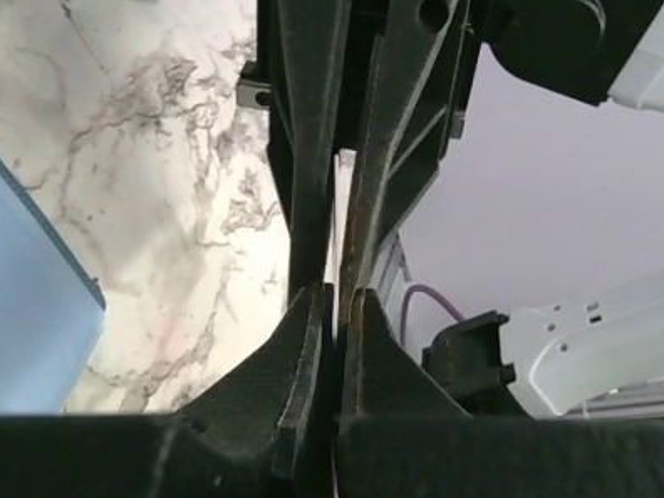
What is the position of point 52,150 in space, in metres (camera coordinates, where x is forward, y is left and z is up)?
(0.269, 0.112, 0.040)

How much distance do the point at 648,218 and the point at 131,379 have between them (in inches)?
23.67

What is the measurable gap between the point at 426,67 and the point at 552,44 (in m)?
0.11

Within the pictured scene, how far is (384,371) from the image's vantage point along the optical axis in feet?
0.31

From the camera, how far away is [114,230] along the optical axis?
0.30 m

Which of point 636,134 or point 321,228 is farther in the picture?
point 636,134

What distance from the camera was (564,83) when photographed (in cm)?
26.6

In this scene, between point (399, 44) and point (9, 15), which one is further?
point (9, 15)

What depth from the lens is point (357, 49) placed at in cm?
17.1

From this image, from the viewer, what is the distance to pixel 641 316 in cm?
38.9

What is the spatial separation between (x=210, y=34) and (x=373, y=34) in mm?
275

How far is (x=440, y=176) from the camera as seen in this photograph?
0.73 meters

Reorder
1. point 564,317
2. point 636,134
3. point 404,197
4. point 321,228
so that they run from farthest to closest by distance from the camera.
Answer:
point 636,134 > point 564,317 > point 404,197 > point 321,228

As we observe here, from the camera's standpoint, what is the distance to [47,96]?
0.27 meters

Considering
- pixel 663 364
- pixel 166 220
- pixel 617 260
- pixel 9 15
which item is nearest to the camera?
pixel 9 15

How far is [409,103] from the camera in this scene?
0.17m

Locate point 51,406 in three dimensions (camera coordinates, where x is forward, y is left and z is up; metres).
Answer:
(0.243, 0.100, -0.056)

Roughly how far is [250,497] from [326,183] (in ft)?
0.39

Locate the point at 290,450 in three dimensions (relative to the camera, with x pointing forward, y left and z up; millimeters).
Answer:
(71, 4, -21)

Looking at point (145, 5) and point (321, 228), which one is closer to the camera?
point (321, 228)

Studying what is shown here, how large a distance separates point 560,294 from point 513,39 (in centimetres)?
57.2

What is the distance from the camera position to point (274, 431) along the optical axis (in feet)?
0.23

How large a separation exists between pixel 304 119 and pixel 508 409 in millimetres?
319
